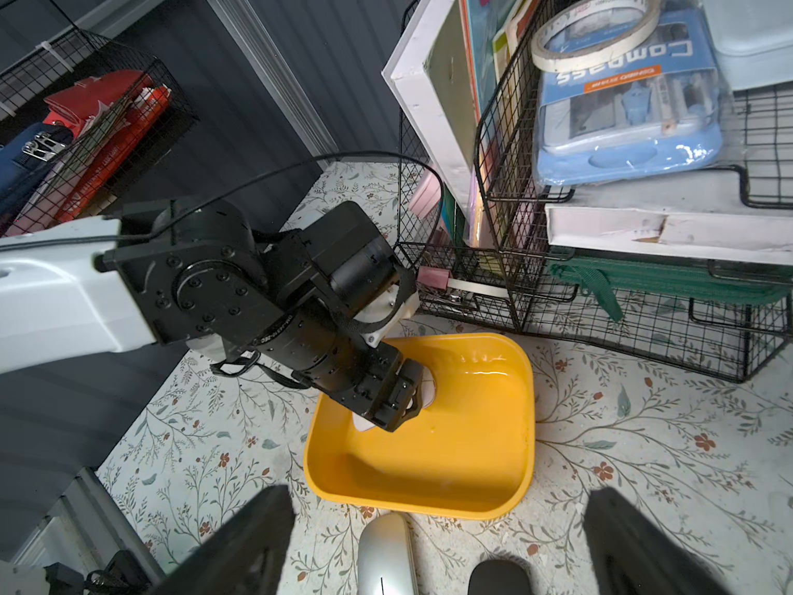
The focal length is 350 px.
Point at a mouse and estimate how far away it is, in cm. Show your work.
Location: (385, 564)
Edge pixels: (357, 573), (414, 567)
Span in the image = sqrt((414 - 357)^2 + (573 - 567)^2) = 57 px
Physical span ≈ 5.8 cm
Depth = focal length * physical span / span in the image = 350 * 5.8 / 57 = 35.6 cm
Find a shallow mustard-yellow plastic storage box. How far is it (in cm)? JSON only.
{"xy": [451, 466], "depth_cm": 37.9}
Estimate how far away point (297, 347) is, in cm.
24.8
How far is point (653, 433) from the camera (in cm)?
33.5
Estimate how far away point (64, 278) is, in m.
0.163
